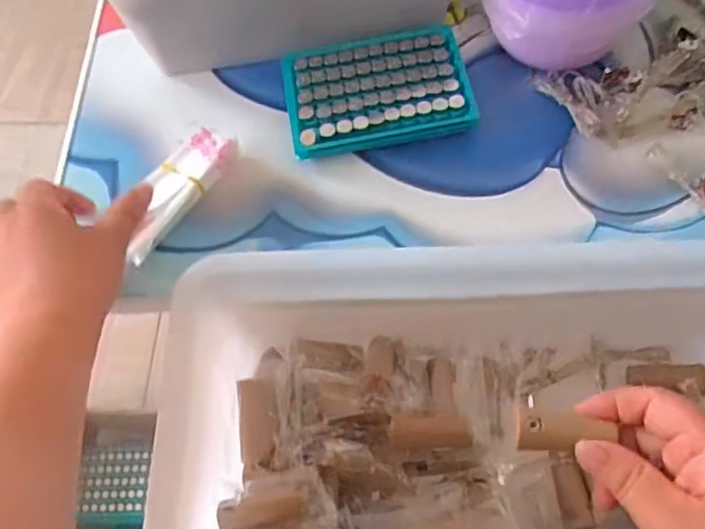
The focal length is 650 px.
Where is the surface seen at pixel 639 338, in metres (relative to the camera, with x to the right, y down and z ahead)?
(0.204, 0.053, 0.465)

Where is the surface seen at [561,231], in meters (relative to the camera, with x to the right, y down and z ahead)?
(0.140, -0.022, 0.436)

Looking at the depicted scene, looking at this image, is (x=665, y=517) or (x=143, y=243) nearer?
(x=665, y=517)

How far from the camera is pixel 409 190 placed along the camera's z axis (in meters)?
0.463

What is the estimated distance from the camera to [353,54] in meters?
0.493

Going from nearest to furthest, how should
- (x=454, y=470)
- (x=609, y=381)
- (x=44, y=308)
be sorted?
(x=44, y=308) < (x=454, y=470) < (x=609, y=381)

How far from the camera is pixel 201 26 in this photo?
0.495 meters

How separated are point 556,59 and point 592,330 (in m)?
0.194

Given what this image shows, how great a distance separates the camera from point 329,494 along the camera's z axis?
39.6cm

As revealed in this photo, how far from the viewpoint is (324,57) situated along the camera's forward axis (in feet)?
1.622

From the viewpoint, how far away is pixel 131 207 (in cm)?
40.8

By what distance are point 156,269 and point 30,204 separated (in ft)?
0.286

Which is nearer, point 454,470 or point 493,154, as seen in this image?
point 454,470

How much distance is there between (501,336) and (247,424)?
183mm

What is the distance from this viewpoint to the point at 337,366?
1.424ft

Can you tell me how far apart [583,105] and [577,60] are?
0.115ft

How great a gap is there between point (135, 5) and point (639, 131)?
36.5 centimetres

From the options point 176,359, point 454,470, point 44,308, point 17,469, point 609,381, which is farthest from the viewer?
point 609,381

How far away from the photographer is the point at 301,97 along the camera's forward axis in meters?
0.477

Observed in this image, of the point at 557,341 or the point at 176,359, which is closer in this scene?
the point at 176,359

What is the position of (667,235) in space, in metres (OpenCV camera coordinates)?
(0.202, -0.019, 0.420)

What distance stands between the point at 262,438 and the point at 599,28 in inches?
13.85

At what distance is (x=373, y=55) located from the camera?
1.607 feet
